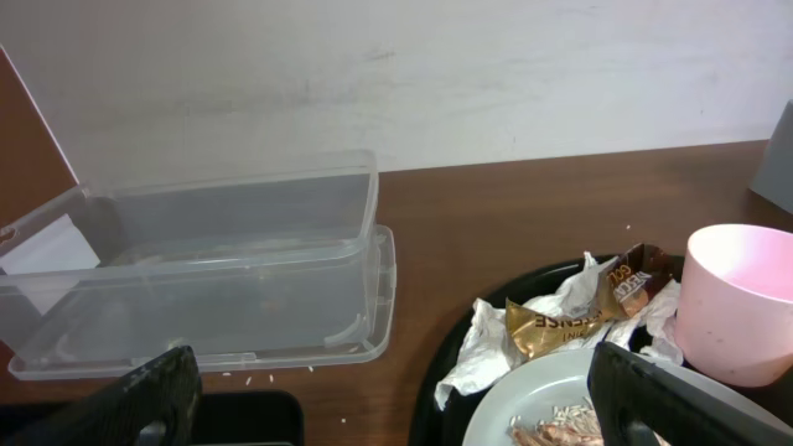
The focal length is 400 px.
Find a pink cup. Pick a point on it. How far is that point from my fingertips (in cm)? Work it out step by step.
Where the fingertips would meet: at (394, 366), depth ≈ 9.5 cm
Pink cup: at (734, 332), depth ≈ 24.0 cm
Ahead = object depth - fingertip depth = 24.0 - 9.5 = 14.5 cm
Right of the fingertips ≈ 20.4 cm
Down from the fingertips ≈ 3.2 cm
Straight-line distance = sqrt(ahead^2 + right^2 + down^2) = sqrt(14.5^2 + 20.4^2 + 3.2^2) = 25.2 cm
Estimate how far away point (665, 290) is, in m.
0.304
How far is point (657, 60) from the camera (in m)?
0.540
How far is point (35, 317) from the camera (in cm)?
30.4
